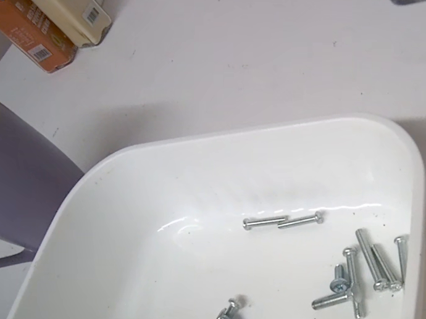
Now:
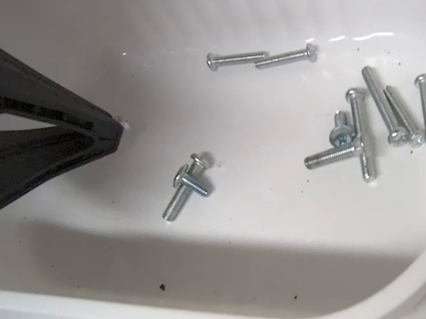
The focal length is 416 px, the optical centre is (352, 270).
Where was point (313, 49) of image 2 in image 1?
[321, 214]
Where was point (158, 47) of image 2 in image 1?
[208, 213]
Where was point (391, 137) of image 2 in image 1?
[376, 286]
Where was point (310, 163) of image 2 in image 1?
[316, 306]
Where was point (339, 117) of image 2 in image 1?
[338, 269]
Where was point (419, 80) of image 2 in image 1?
[397, 240]
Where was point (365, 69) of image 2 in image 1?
[358, 230]
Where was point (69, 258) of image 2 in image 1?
out of view
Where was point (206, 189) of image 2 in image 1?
out of view
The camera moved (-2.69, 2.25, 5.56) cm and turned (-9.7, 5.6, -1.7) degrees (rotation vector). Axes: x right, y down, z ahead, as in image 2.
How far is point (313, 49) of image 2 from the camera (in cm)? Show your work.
In image 1: (321, 214)
Lens distortion: small, but non-square pixels can throw off triangulation
Estimated depth ≈ 21.3 cm
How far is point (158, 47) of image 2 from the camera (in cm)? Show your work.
In image 1: (208, 213)
Lens distortion: small, but non-square pixels can throw off triangulation
Estimated depth ≈ 23.9 cm
